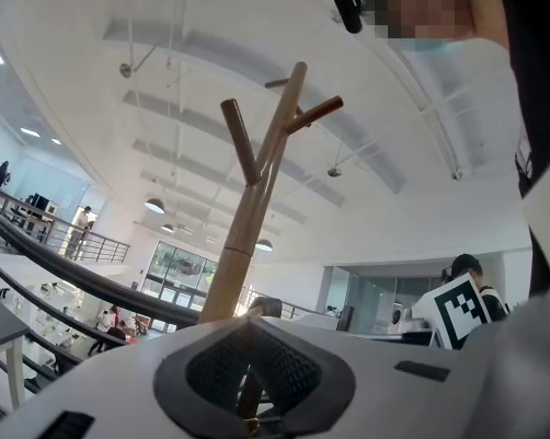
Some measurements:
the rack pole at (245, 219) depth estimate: 0.16 meters
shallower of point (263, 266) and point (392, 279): point (392, 279)
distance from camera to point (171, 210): 5.60 meters
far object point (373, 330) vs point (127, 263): point (127, 263)
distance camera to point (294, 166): 3.57 meters
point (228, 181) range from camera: 4.38 meters
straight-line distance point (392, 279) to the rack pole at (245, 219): 5.47 meters
